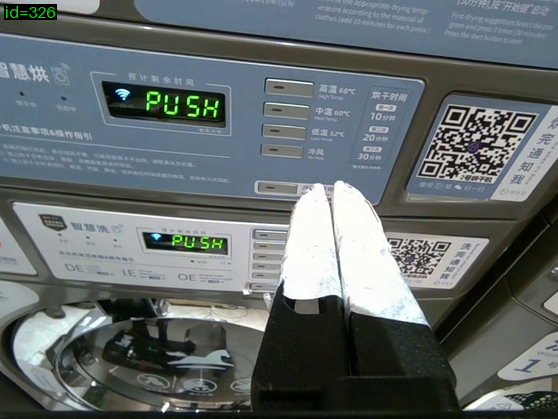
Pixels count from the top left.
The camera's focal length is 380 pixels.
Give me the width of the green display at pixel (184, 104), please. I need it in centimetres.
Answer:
2.0
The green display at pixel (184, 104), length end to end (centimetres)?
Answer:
6.8
